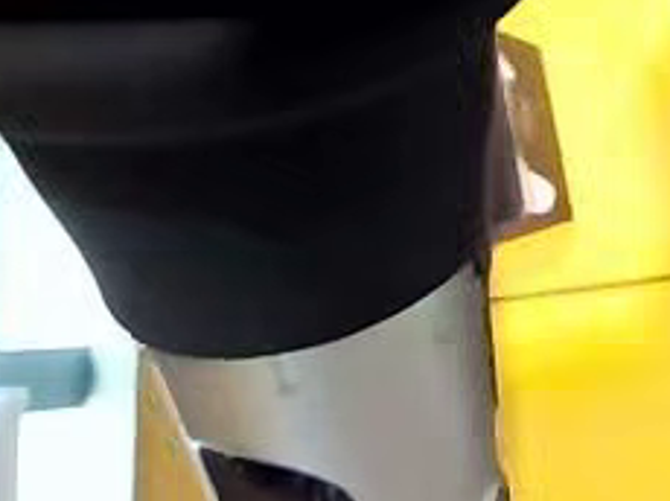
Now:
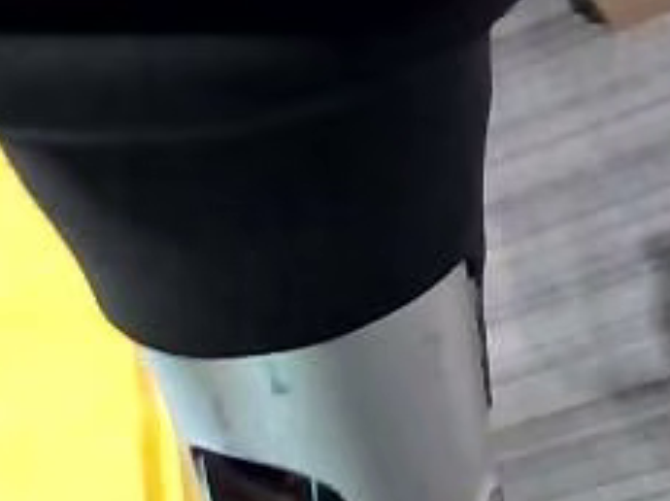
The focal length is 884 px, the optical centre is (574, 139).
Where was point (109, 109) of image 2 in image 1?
on the gripper
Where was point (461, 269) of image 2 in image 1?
on the gripper
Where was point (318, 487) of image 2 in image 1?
on the gripper
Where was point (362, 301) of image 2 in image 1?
on the gripper
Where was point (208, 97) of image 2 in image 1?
on the gripper
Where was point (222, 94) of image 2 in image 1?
on the gripper
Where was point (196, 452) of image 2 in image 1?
on the gripper
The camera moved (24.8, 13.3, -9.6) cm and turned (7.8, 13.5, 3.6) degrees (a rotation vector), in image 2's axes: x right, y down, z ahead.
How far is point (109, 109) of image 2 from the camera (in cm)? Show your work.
Match in image 1: it moves with the camera, so can't triangulate
Depth ≈ 5.5 cm
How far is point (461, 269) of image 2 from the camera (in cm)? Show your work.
Match in image 1: it moves with the camera, so can't triangulate
Depth ≈ 8.2 cm
